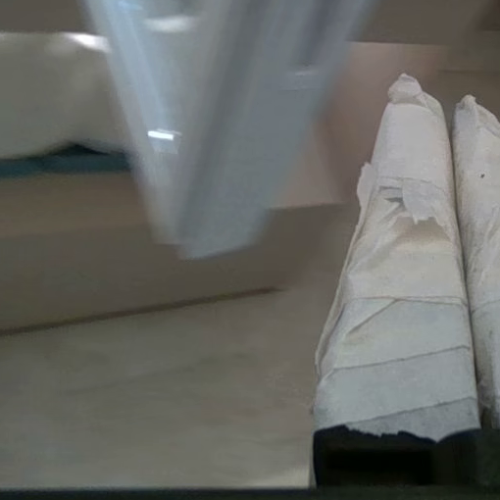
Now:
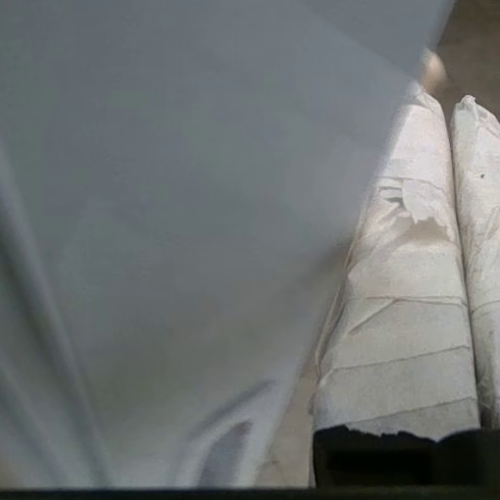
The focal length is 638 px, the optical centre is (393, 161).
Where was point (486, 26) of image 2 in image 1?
out of view
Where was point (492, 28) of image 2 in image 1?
out of view
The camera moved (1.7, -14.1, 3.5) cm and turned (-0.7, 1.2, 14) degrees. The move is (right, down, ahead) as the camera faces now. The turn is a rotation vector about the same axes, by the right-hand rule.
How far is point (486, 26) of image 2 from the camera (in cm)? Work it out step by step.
Same point in image 1: out of view, so can't triangulate
Depth by eye: about 223.5 cm
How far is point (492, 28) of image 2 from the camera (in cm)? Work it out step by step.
Same point in image 1: out of view, so can't triangulate
Depth by eye: about 223.8 cm
